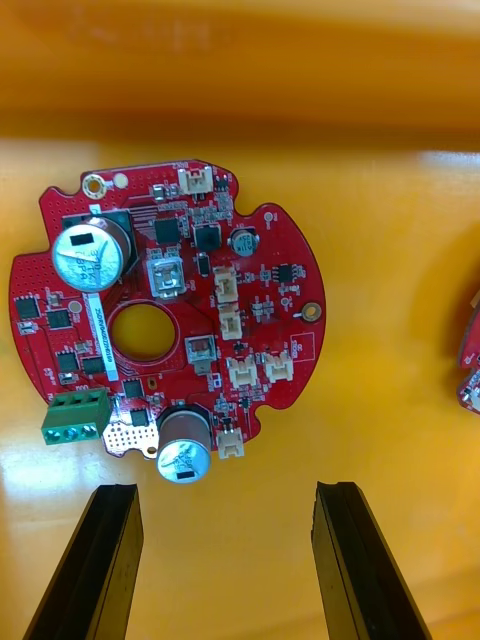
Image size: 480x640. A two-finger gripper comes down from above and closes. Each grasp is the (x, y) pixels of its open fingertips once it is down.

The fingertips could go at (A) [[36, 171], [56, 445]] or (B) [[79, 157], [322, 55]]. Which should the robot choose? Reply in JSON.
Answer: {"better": "A", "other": "slips"}

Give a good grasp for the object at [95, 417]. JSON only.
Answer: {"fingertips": [[46, 359], [317, 377]]}

